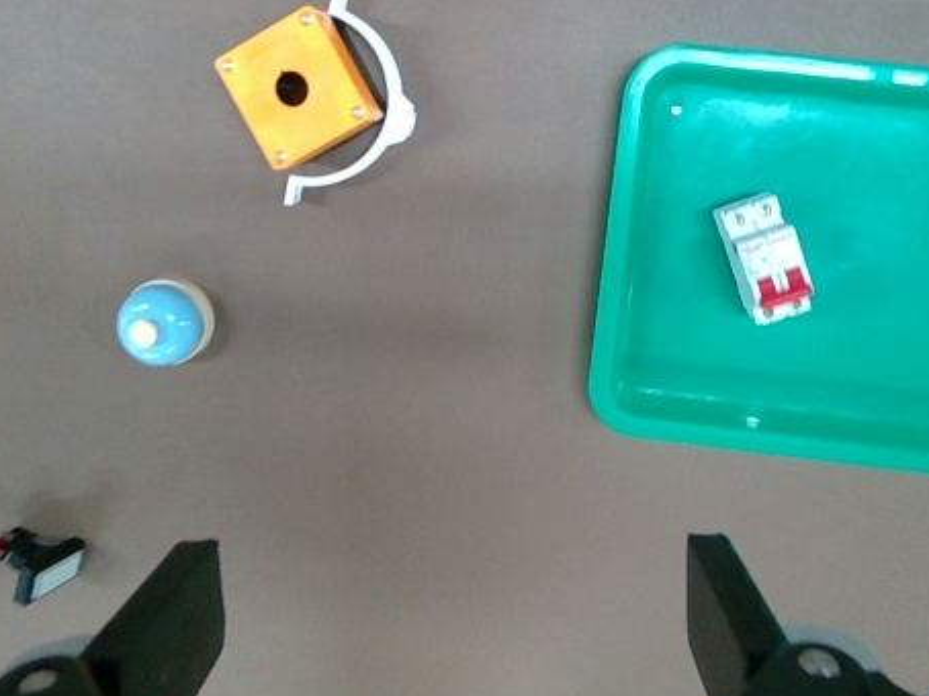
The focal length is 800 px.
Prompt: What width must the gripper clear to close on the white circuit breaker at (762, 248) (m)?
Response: 0.041 m

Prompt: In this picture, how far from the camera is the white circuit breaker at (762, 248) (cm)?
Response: 48.0 cm

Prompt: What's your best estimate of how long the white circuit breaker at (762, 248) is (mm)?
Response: 76 mm

